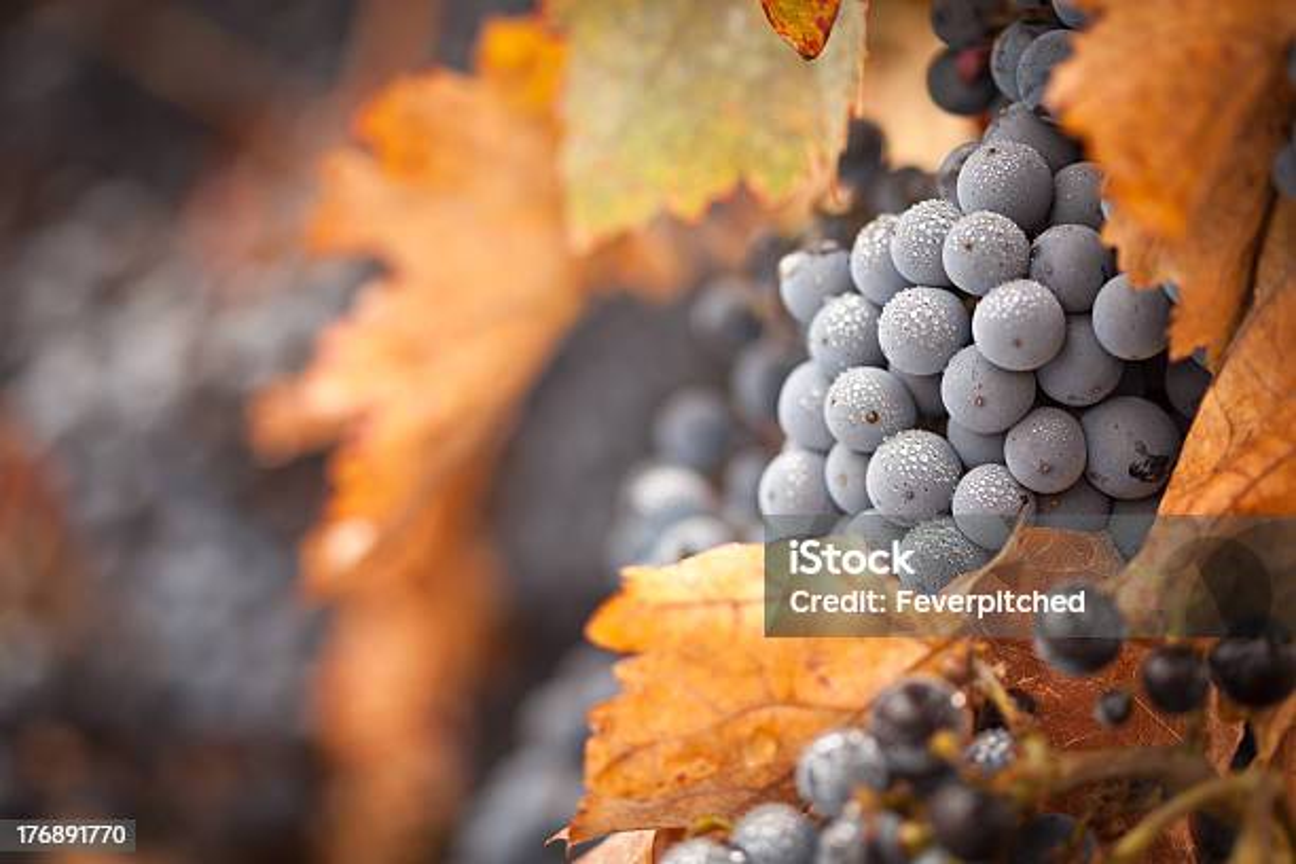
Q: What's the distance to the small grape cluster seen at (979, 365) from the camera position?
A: 26.3 cm
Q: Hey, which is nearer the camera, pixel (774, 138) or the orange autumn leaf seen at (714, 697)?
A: the orange autumn leaf seen at (714, 697)
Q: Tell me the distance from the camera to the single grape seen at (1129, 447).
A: 26.1 cm
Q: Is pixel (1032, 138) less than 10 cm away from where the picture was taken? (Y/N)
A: N
